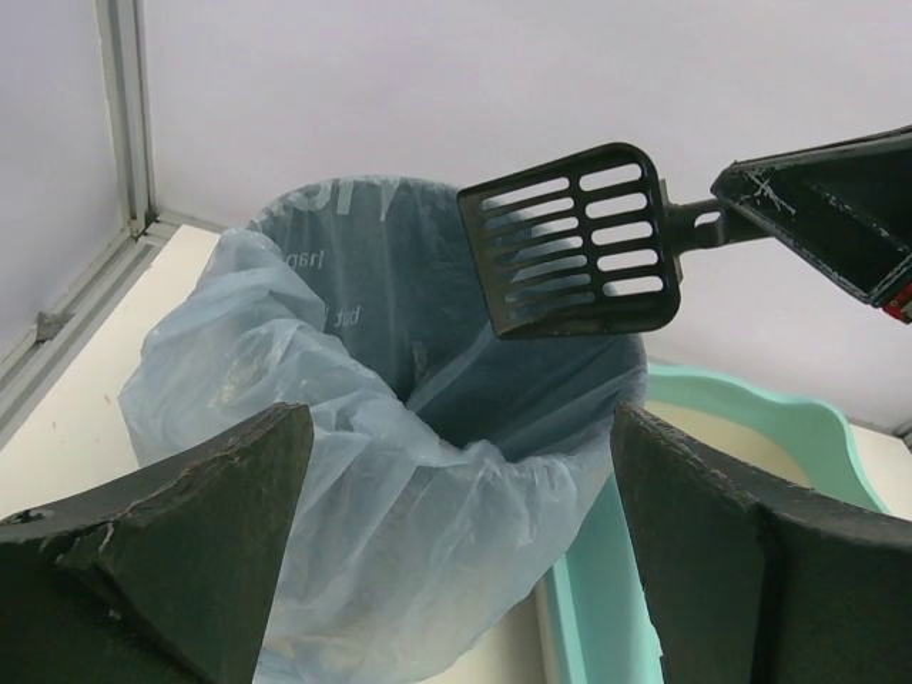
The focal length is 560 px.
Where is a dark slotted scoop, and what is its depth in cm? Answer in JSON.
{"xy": [577, 238], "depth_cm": 31.7}
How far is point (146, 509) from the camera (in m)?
0.078
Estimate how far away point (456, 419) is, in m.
0.440
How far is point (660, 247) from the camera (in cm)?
28.2
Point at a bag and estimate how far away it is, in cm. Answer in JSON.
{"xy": [460, 459], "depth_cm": 23.1}
